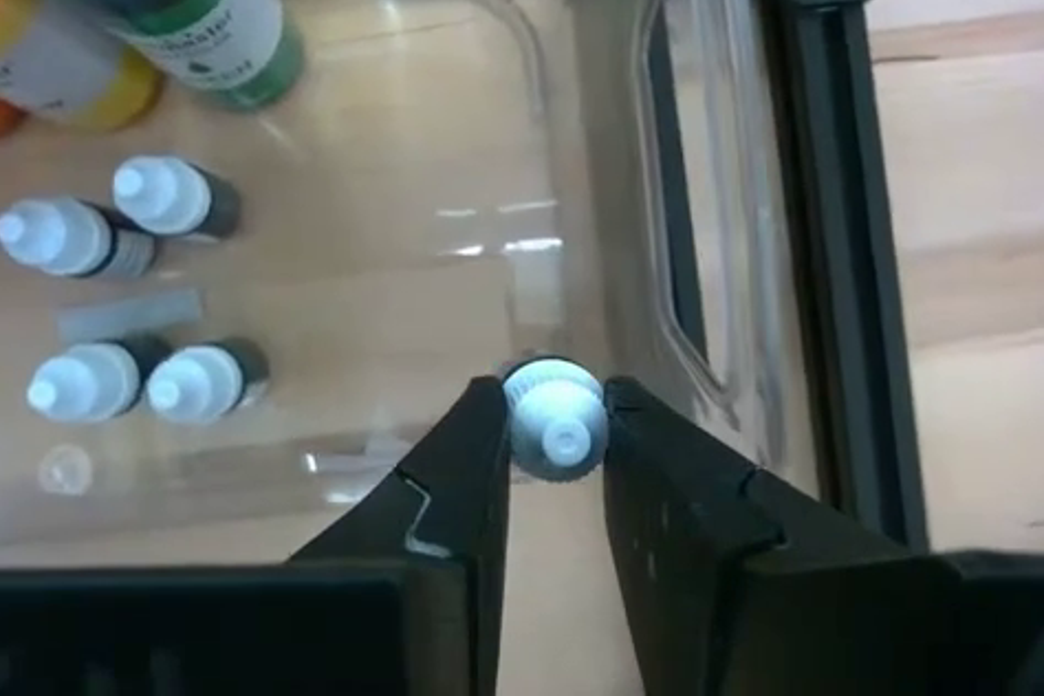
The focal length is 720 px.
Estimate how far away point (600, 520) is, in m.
0.207
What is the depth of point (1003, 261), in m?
0.217
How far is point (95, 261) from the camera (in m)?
0.172
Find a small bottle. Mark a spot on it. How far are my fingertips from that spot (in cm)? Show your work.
Where the fingertips would meet: pixel (566, 419), depth ≈ 10.9 cm
Small bottle: pixel (64, 236), depth ≈ 16.1 cm
Forward = object depth − fingertip depth = 16.1 − 10.9 = 5.2 cm
Right of the fingertips ≈ -10.8 cm
Down from the fingertips ≈ -3.2 cm
Total distance = √(forward² + right² + down²) = √(5.2² + (-10.8)² + (-3.2)²) = 12.4 cm
